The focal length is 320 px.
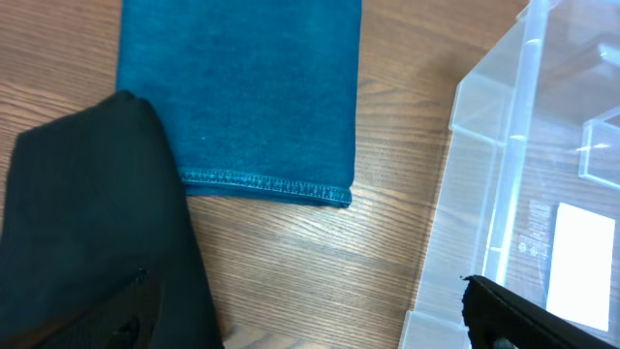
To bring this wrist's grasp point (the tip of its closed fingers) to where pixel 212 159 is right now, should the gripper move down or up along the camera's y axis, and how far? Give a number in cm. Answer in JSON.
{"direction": "up", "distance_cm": 4.7}

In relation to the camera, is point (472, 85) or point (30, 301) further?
point (472, 85)

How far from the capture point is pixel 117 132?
0.763 ft

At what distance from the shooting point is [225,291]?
0.966 ft

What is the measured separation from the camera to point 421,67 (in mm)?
373

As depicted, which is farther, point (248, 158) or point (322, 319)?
point (322, 319)

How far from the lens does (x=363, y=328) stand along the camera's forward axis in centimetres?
30.5

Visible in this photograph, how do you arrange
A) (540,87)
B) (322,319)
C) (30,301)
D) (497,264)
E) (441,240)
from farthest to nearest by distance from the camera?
(540,87)
(441,240)
(322,319)
(30,301)
(497,264)

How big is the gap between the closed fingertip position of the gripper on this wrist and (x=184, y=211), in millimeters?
189

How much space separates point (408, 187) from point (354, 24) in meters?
0.18

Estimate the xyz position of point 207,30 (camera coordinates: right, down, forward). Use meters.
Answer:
(-0.096, -0.134, 0.291)

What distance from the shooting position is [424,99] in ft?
1.20

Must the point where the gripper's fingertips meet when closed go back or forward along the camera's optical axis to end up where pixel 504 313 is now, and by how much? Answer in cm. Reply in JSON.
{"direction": "back", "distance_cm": 2.0}

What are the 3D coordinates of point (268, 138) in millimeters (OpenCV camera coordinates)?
(-37, -32, 274)

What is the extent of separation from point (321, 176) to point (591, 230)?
0.33 metres

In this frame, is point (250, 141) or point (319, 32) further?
point (319, 32)

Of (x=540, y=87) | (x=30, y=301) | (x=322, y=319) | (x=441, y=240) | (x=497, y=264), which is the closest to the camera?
(x=497, y=264)

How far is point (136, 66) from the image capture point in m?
0.28

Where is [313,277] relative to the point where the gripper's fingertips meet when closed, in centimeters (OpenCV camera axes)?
(0.3, 6.6, 21.3)

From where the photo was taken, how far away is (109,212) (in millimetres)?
236

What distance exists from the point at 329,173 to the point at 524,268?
24.5cm

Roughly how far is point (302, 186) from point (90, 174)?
0.539 feet

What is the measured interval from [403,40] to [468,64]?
8.6 centimetres

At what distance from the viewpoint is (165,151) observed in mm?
247

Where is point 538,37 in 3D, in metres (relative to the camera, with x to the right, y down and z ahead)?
(0.170, -0.103, 0.233)

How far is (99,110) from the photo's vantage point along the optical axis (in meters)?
0.23

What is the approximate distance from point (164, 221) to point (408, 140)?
0.849ft
